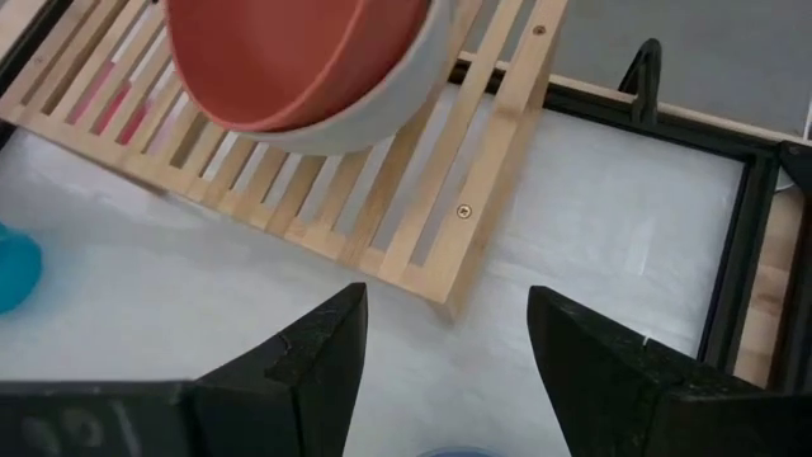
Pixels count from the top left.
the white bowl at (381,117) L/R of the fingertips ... Left
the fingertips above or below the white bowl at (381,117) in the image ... Below
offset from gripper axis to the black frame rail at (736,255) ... 0.28 metres right / 0.09 metres down
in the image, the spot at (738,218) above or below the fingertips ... Above
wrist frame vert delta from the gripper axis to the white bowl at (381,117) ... 0.04 metres up
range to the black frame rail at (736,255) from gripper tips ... 0.38 metres
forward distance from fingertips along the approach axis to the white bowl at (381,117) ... 0.11 metres
